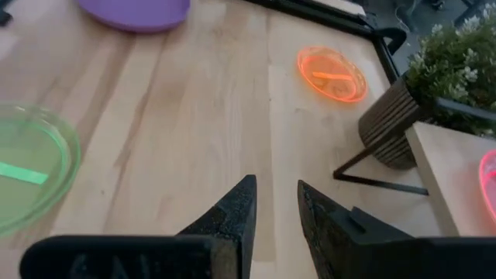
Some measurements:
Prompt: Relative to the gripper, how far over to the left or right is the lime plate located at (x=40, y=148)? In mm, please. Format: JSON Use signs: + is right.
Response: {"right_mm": -245}

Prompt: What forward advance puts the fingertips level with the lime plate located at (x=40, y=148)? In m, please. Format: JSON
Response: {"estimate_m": 0.161}

